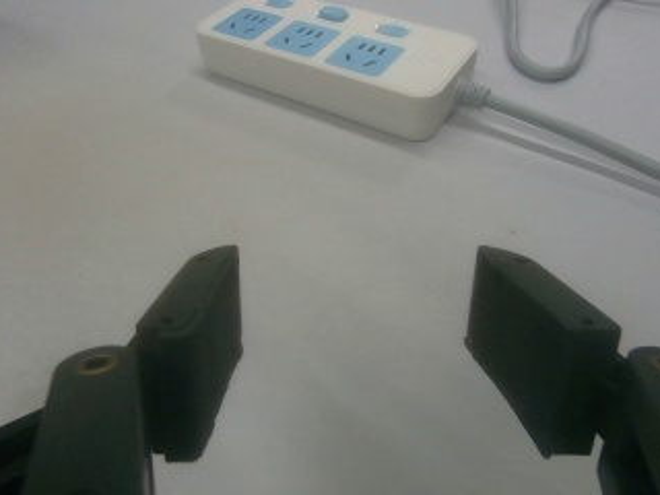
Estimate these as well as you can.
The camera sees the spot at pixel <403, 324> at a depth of 18.0 centimetres.
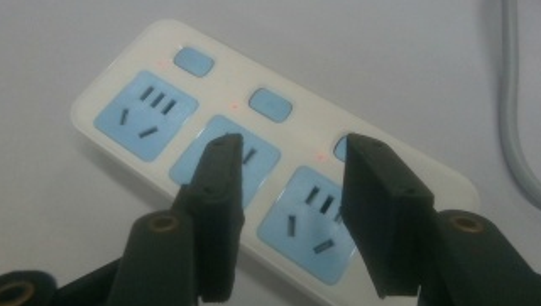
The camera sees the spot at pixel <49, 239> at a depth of 16.5 centimetres.
